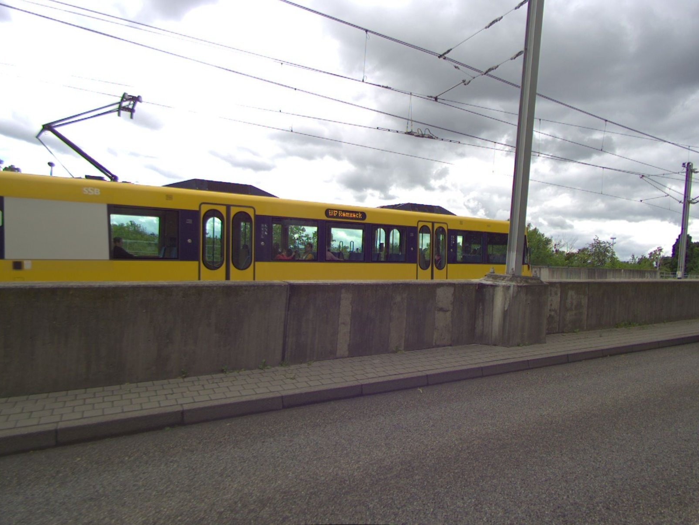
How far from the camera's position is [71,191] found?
9.23 m

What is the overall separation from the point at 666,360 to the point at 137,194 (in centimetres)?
1097

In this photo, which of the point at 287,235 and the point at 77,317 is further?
the point at 287,235

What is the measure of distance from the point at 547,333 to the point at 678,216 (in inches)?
897

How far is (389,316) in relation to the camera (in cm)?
657

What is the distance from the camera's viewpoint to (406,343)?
676cm

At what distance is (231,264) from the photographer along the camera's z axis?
11.3 metres

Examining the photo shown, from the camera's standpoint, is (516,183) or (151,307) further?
(516,183)

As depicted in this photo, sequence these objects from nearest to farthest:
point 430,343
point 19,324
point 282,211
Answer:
point 19,324 → point 430,343 → point 282,211

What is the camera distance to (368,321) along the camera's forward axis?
6372 millimetres

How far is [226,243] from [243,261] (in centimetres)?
290

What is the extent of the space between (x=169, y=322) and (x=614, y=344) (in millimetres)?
7687

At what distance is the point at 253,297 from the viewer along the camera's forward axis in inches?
214

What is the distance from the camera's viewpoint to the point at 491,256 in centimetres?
1715

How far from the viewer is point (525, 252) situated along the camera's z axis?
18.2 metres

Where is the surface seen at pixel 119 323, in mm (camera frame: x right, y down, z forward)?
(-2494, 633, 4678)

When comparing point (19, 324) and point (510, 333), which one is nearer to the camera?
point (19, 324)

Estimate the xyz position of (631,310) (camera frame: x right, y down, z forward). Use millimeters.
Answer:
(6835, 1125, 10373)

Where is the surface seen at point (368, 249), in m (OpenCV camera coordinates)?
(0.67, -0.43, 14.64)

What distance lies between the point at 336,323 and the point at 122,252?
861 cm

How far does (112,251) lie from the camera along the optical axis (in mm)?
11892

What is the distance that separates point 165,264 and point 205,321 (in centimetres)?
588

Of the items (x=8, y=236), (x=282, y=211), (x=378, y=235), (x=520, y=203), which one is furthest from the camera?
(x=378, y=235)
